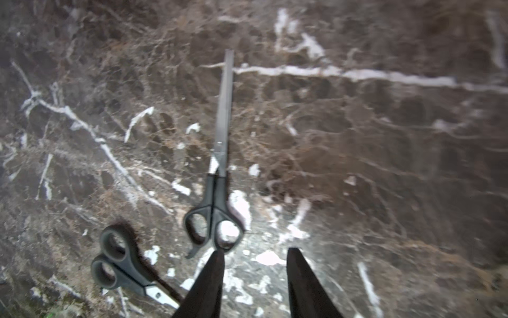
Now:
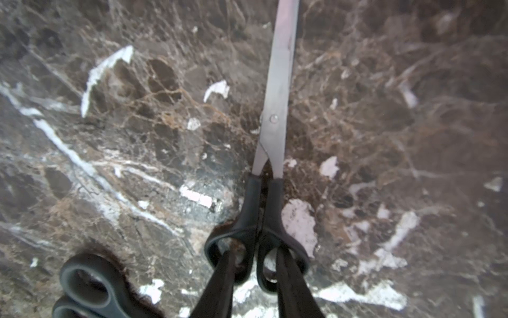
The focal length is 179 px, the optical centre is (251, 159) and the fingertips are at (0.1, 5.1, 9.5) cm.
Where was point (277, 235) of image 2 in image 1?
[222, 212]
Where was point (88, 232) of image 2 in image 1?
[119, 211]
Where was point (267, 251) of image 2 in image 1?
[218, 223]
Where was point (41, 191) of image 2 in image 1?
[97, 185]
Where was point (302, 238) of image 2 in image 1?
[242, 216]
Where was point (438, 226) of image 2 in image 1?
[323, 209]
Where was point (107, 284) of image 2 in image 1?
[125, 245]
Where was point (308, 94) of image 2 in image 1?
[239, 129]
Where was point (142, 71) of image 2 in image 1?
[157, 118]
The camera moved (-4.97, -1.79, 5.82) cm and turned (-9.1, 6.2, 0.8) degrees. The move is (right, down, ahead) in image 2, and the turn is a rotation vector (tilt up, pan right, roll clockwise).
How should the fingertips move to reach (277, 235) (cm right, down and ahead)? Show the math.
Same point in image 1: (222, 212)
Lens distortion: small
Corrected for the turn = (222, 212) rotated by (9.1, -6.2, -0.8) degrees = (204, 184)
Disparity in x = 204 - 277 = -73 px
Pixels from centre = 204 - 251 = -47 px
Depth = (focal length · move right - pixels from centre · move ahead) / disparity = (179 · (-4.97) - (-47) · 5.82) / (-73) = (-889.63 - (-273.54)) / (-73) = -616.09 / (-73) = 8.4 cm
Right of the camera ≈ 1.2 cm
Down from the camera ≈ 3.4 cm
Offset = (right, down, depth) - fingertips = (1.2, 3.4, 8.4) - (0.1, 5.1, 9.5) = (1.1, -1.7, -1.1) cm
If I closed now, would that point be between the fingertips? no
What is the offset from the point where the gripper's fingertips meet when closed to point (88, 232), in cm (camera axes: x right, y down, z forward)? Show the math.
Same point in image 1: (119, 211)
Lens distortion: small
Corrected for the turn = (119, 211) rotated by (9.1, -6.2, -0.8) degrees = (93, 187)
Disparity in y = 187 - 232 = -45 px
Pixels from centre = 187 - 159 = 28 px
Depth = (focal length · move down - pixels from centre · move ahead) / disparity = (179 · (-1.79) - 28 · 5.82) / (-45) = (-320.41 - 162.96) / (-45) = -483.37 / (-45) = 10.7 cm
Right of the camera ≈ -9.8 cm
Down from the camera ≈ 4.1 cm
Offset = (right, down, depth) - fingertips = (-9.8, 4.1, 10.7) - (0.1, 5.1, 9.5) = (-9.9, -1.0, 1.2) cm
If I closed now, would that point be between the fingertips? no
